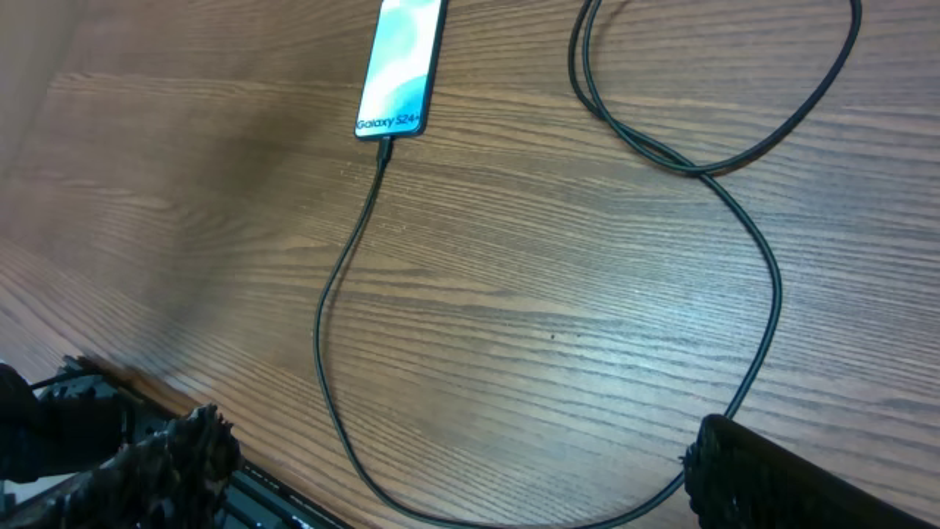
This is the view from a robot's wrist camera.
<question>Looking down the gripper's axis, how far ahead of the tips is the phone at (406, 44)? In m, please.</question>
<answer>0.426</answer>
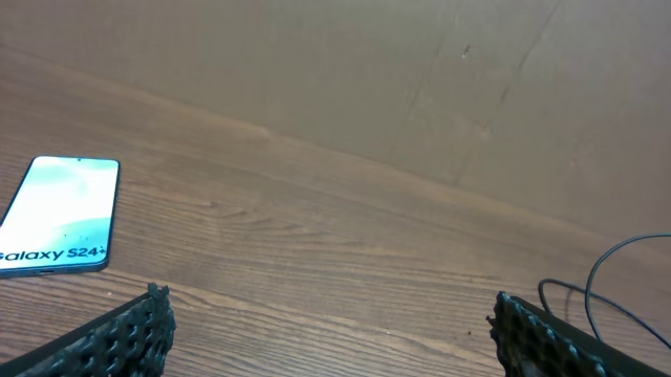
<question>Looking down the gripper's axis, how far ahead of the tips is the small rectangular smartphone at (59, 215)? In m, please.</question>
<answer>0.181</answer>
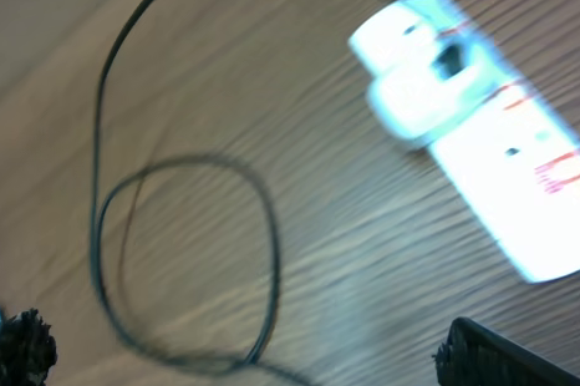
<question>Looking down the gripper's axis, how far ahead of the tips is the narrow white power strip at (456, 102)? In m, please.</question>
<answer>0.162</answer>
